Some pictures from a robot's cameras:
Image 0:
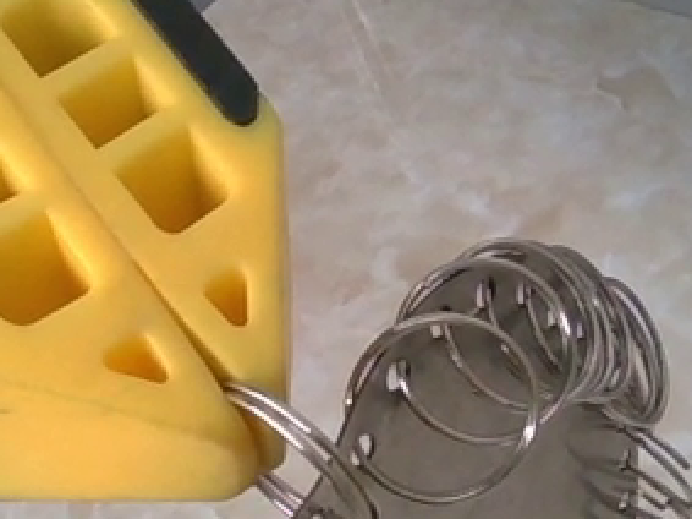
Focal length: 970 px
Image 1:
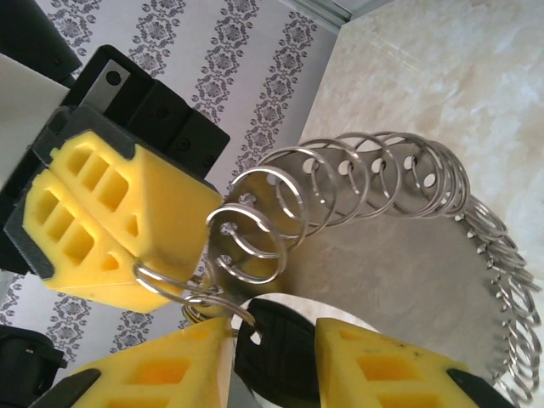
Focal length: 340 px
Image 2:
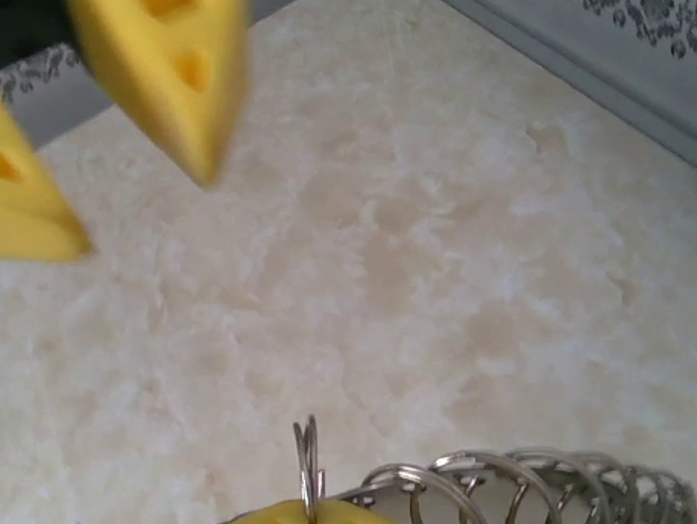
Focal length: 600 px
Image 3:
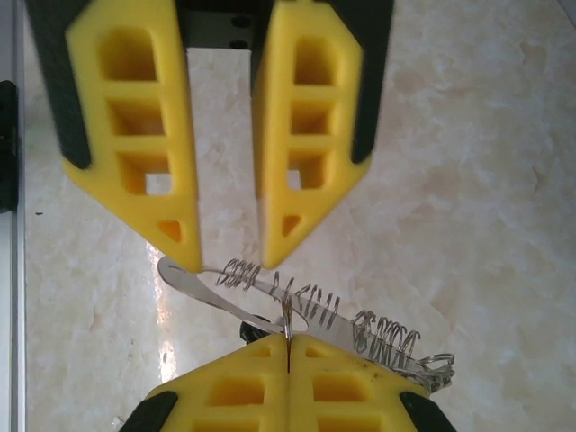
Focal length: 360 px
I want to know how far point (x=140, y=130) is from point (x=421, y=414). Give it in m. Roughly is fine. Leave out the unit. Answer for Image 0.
0.05
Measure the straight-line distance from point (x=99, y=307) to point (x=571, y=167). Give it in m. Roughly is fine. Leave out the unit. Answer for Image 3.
0.53
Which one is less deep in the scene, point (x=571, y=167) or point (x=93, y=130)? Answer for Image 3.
point (x=93, y=130)
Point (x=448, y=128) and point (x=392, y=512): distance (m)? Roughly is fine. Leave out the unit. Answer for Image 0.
0.45
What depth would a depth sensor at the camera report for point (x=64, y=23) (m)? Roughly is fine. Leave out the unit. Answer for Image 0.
0.11
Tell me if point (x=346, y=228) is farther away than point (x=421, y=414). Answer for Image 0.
yes
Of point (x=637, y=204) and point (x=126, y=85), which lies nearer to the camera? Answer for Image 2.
point (x=126, y=85)
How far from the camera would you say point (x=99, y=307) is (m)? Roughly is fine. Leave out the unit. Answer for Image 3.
0.40
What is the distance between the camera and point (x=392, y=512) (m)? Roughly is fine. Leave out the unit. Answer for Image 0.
0.12
